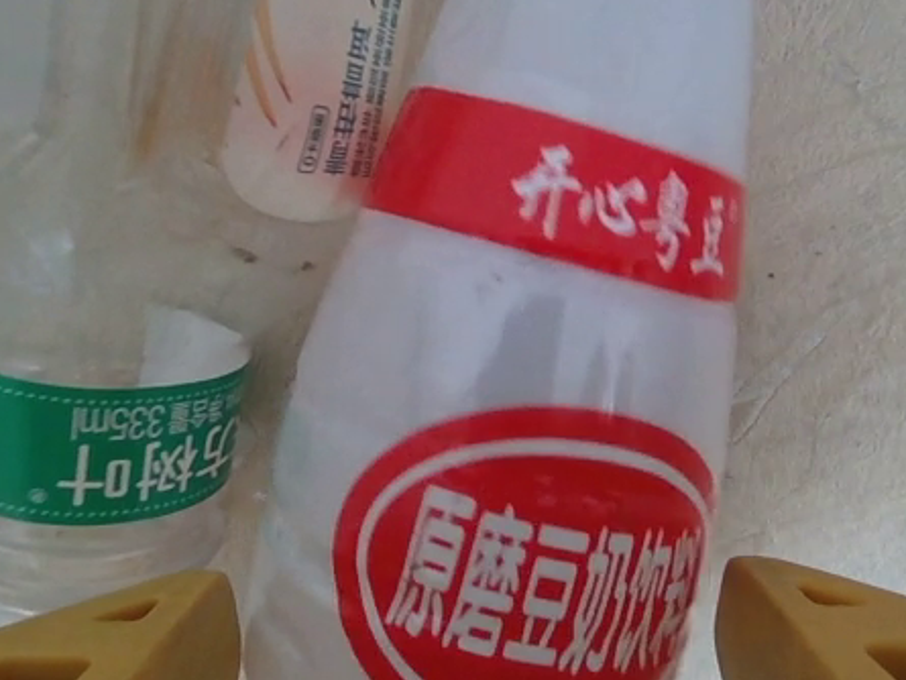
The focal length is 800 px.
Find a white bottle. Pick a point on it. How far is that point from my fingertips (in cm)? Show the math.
Where the fingertips would meet: pixel (471, 598), depth ≈ 9.4 cm
White bottle: pixel (501, 450), depth ≈ 7.8 cm
Ahead = object depth − fingertip depth = 7.8 − 9.4 = -1.6 cm
Right of the fingertips ≈ 0.3 cm
Down from the fingertips ≈ -2.0 cm
Total distance = √(ahead² + right² + down²) = √((-1.6)² + 0.3² + (-2.0)²) = 2.6 cm
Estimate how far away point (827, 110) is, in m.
0.119
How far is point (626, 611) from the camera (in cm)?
8.2
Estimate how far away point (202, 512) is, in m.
0.111
